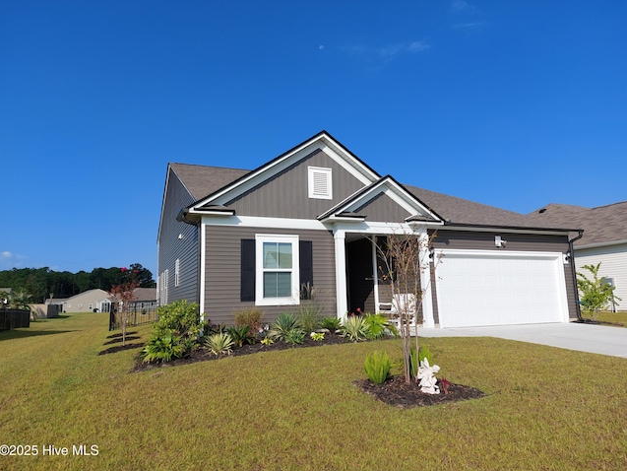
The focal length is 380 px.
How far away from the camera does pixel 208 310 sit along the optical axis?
982cm

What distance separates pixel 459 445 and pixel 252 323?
6.82 meters

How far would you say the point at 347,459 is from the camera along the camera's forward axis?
10.9 feet

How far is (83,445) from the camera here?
3793 millimetres

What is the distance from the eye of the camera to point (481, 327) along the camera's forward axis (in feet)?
38.8

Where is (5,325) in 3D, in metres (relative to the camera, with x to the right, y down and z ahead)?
(-17.18, 5.03, 21.19)

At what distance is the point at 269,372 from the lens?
6.38 metres

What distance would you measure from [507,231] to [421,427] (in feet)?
35.5

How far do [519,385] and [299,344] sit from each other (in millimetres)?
4918

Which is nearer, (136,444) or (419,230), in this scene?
(136,444)

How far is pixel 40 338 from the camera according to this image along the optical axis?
50.4 feet

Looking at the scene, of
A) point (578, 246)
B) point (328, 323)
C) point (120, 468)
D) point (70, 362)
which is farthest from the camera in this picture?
point (578, 246)

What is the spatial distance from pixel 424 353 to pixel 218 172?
12.1 meters

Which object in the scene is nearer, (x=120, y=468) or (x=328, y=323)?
(x=120, y=468)

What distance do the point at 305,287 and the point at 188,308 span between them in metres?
3.27

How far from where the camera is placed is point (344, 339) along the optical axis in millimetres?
9454

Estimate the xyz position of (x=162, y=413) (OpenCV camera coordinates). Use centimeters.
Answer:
(-184, 217, 463)

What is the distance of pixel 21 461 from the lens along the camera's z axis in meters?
3.55

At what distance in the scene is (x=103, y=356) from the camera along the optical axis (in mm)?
8938

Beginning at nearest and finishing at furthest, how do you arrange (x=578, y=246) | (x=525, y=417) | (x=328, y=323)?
1. (x=525, y=417)
2. (x=328, y=323)
3. (x=578, y=246)

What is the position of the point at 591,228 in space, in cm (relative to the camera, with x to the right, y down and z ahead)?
(1624, -43, 2229)

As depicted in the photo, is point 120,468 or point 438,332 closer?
point 120,468

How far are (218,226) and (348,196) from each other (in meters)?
4.25
